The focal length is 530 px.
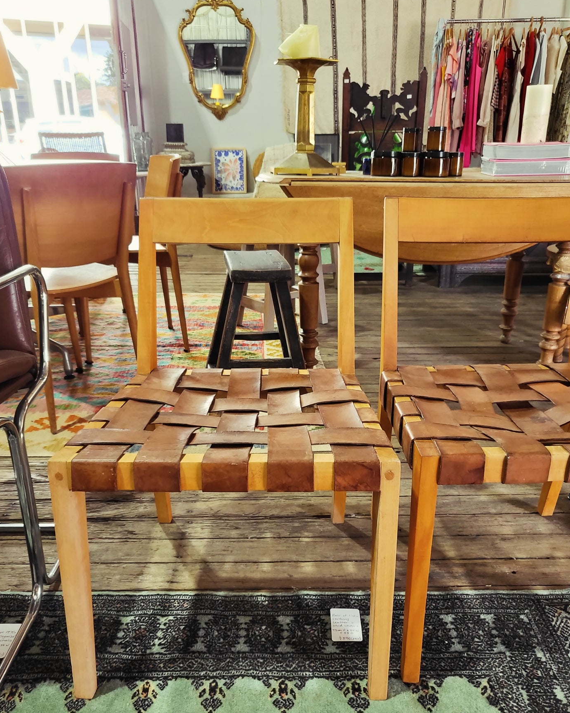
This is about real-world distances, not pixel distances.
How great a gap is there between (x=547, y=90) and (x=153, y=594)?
189 cm

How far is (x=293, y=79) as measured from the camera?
5.59 m

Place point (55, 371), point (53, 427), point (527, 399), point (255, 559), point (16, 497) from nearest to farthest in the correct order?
point (527, 399) < point (255, 559) < point (16, 497) < point (53, 427) < point (55, 371)

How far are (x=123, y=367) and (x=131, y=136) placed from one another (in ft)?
11.5

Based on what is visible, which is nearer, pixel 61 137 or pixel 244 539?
pixel 244 539

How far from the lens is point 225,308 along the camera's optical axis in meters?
1.80

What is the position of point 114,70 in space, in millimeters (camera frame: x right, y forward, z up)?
(-1651, 5113, 2766)

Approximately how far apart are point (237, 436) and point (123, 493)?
822 millimetres

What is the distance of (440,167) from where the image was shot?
1746 millimetres

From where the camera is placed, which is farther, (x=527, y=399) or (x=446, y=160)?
(x=446, y=160)

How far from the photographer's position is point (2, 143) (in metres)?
4.57

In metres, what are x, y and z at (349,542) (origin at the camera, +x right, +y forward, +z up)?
(0.16, 1.32, -0.46)

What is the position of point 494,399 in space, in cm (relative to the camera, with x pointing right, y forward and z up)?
(40, 102, -8)

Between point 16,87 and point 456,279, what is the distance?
9.37ft

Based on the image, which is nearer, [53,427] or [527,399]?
[527,399]

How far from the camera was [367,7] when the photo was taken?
5.29 meters

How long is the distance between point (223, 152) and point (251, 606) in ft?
18.2

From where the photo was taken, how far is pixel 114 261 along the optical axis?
2079 mm

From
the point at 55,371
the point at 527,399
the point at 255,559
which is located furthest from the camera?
the point at 55,371

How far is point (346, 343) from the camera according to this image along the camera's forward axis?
115 cm

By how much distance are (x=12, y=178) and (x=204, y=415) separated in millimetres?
1204

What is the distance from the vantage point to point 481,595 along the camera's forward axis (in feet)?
3.79

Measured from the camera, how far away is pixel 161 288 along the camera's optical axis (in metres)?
3.56
